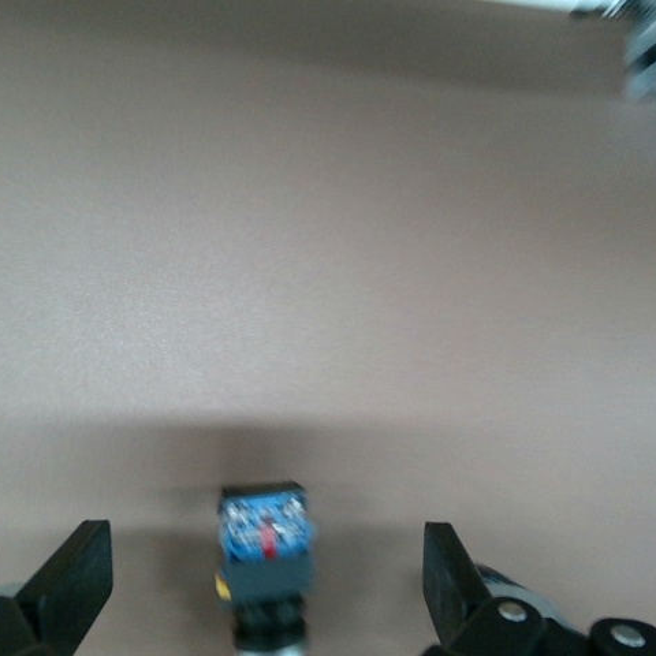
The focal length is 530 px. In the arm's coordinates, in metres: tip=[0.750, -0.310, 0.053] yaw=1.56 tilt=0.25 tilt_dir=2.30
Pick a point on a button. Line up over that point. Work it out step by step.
Button: at (264, 540)
Spot straight below the gripper: (255, 500)
Gap right in the picture: about 0.003 m
Gap up in the picture: about -0.015 m
Picture right, in the arm's axes = (cos(yaw), sin(yaw)) = (cos(1.56), sin(1.56)) = (0.011, 1.000)
Picture up, in the arm's axes = (-sin(yaw), cos(yaw)) = (-1.000, 0.011)
Move = gap right * picture right + gap up * picture up = 0.003 * (0.011, 1.000) + (-0.015) * (-1.000, 0.011) = (0.015, 0.003) m
Goal = tip + move = (0.750, -0.310) + (0.015, 0.003) = (0.765, -0.307) m
Length of the move = sqrt(0.015^2 + 0.003^2) = 0.015 m
Lined up before the move (within 0.02 m)? 0.015 < 0.02, so yes
